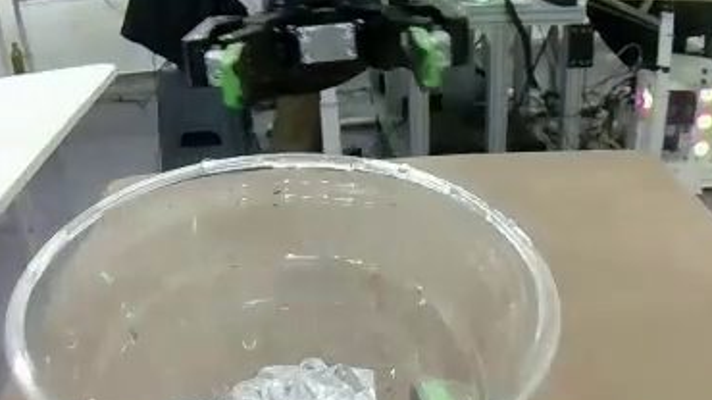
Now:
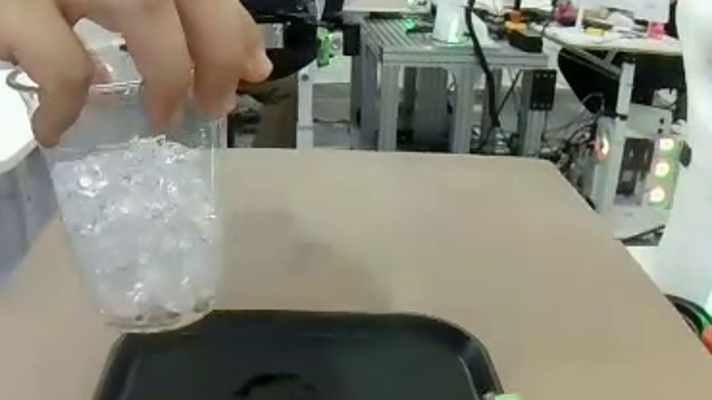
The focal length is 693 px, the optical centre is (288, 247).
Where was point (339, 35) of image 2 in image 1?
[440, 35]
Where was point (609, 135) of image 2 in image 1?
[651, 89]
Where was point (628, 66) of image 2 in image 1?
[667, 15]
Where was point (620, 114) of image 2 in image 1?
[662, 66]
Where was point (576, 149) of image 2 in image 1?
[616, 104]
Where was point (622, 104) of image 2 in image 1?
[663, 56]
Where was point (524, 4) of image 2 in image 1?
out of view
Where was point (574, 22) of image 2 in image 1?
out of view
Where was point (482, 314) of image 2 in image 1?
out of view
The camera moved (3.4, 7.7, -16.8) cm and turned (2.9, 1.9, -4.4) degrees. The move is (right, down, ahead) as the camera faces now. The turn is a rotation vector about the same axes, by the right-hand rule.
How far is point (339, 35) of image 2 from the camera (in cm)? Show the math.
Same point in image 1: (440, 35)
Lens distortion: too large to triangulate
Estimated depth ≈ 51.0 cm
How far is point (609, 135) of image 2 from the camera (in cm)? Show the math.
Same point in image 1: (651, 89)
Lens distortion: too large to triangulate
Estimated depth ≈ 253.5 cm
